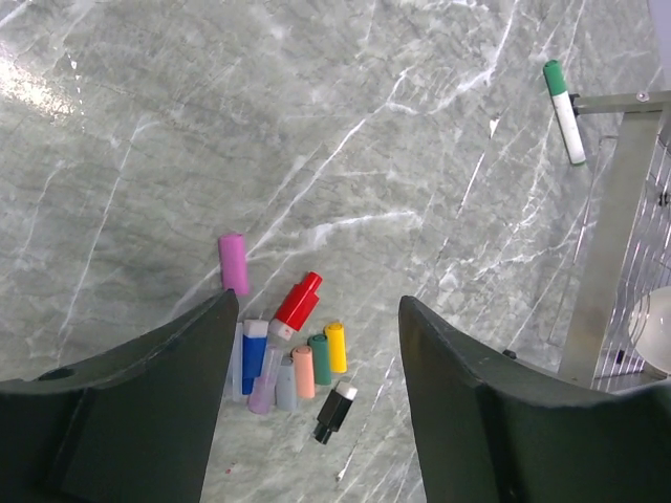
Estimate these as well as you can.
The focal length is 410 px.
Input: Nudge the green cap at (553, 73) a little rightward in the picture: are the pink cap at (232, 243) and the green cap at (553, 73) then closer together or further apart?
A. further apart
B. closer together
Output: A
Input: In a swap of the yellow cap at (333, 330) and the pink cap at (232, 243), is the pink cap at (232, 243)'s trip across the image toward the left or right?
A. right
B. left
Output: A
Input: Sorting by position in the frame with the highest in the image listed first, which of the yellow cap at (333, 330) or the pink cap at (232, 243) comes first?
A. the pink cap
B. the yellow cap
Output: A
Input: If they were exactly equal in size, which would fill more of the frame: the green cap at (553, 73) or the red cap at (297, 306)?
A. the green cap
B. the red cap
Output: B
Input: A puck slides from the green cap at (553, 73) horizontally toward the left border of the image. Will it go over the image's central vertical line?
A. no
B. yes
Output: B
Input: With focus locked on the green cap at (553, 73), does the pink cap at (232, 243) sit in front of the focus or behind the focus?
A. in front of the focus
B. behind the focus
Output: A
